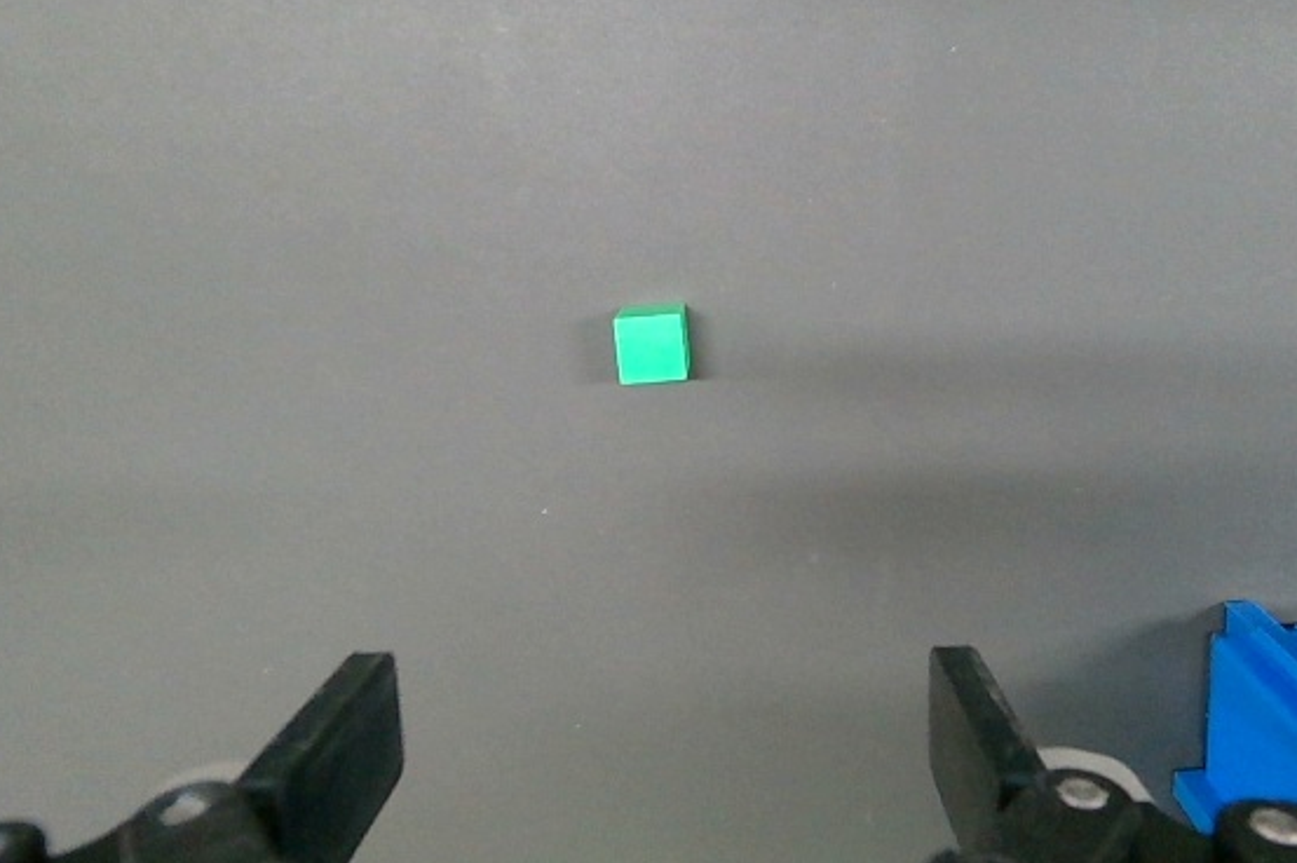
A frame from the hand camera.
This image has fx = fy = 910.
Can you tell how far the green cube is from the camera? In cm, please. The green cube sits 47.3cm from the camera.
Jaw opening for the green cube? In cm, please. Measured across, the green cube comes to 3.9cm.
